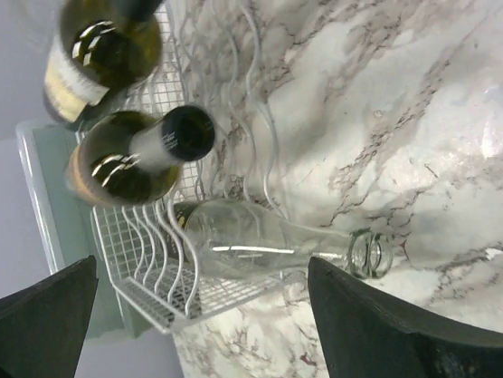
Prompt: If the hand sits mid-frame, which side of it, right or left, has more room to spare because of the rack @ column 146, row 276?
Response: right

Prompt: Pulling the wine bottle @ column 128, row 160 toward the side edge of the photo it's closest to: right or left?
Response: left

Prompt: Would the rack @ column 146, row 276 be right of centre in a horizontally flipped copy of this image?
Response: yes

